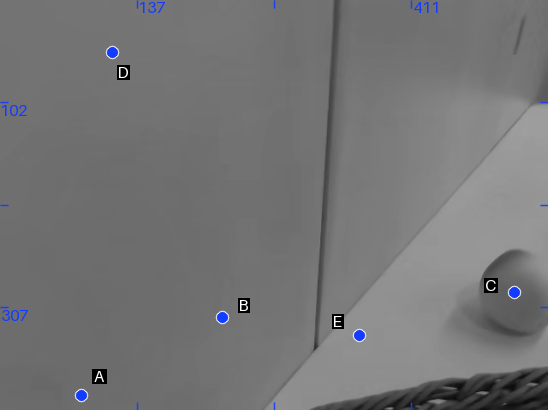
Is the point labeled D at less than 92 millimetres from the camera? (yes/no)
No
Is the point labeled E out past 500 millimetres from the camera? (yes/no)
No
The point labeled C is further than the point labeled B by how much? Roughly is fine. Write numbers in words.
Ninety-seven millimetres
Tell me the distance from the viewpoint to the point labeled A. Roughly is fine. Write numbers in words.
Two hundred two millimetres
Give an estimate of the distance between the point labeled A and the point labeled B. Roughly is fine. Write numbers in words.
Eighty millimetres
